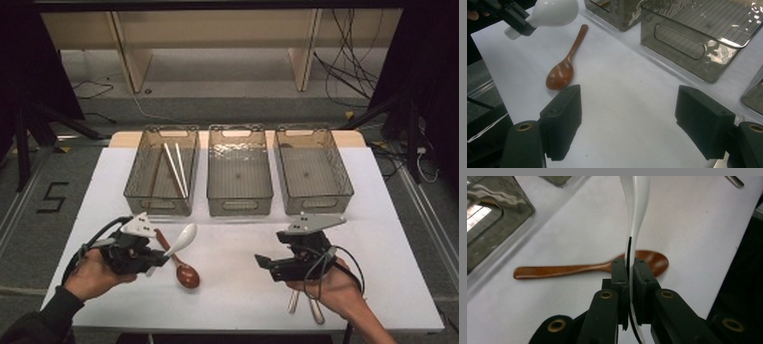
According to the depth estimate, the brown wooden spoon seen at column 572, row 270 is 18.4 cm from the camera.
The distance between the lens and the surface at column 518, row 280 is 18.0 cm.
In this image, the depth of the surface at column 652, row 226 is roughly 21.5 cm.
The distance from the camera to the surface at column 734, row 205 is 23.4 cm.
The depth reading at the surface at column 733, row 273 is 20.6 cm.
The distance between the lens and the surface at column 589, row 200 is 22.2 cm.
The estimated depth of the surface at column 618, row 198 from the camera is 22.6 cm.
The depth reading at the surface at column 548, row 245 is 19.7 cm.
